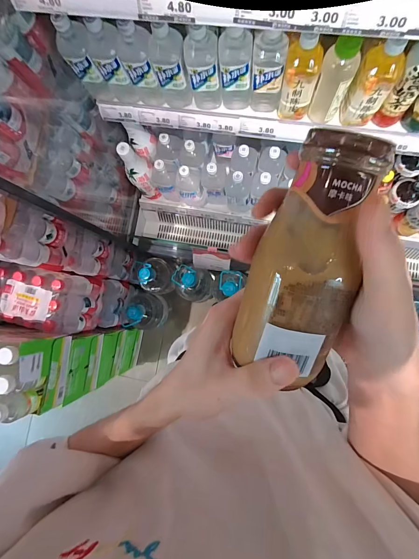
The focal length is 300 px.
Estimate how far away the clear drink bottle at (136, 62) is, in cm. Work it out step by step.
Edges: (129, 20), (146, 104)
True size: about 18.5 cm
Size in pixels = sqrt((146 - 129)^2 + (104 - 20)^2) = 86 px
Depth = focal length * true size / size in pixels = 300 * 18.5 / 86 = 64.5 cm
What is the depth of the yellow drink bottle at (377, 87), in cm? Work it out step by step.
Edges: (396, 39), (352, 126)
True size: about 19.0 cm
Size in pixels = sqrt((396 - 352)^2 + (126 - 39)^2) = 97 px
Depth = focal length * true size / size in pixels = 300 * 19.0 / 97 = 58.8 cm
